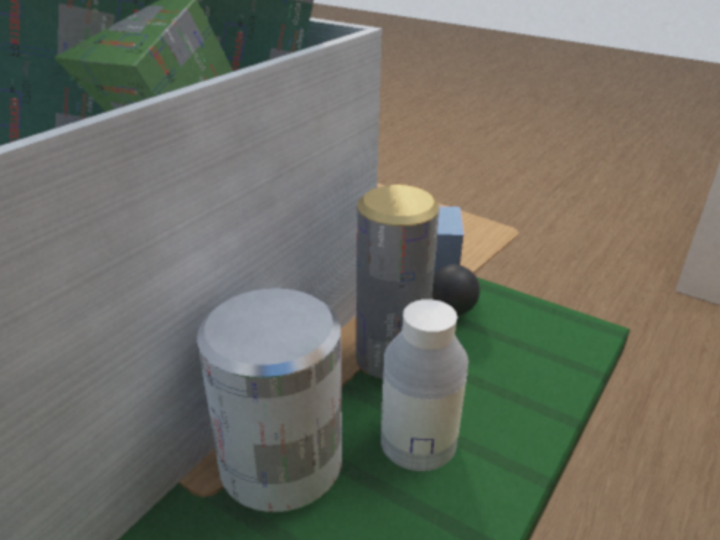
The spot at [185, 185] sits 12.2 inches from the camera.
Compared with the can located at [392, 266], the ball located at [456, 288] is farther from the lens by 3.9 inches.
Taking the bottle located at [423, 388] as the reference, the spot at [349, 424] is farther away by 2.7 inches.
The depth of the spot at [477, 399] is 17.3 inches.
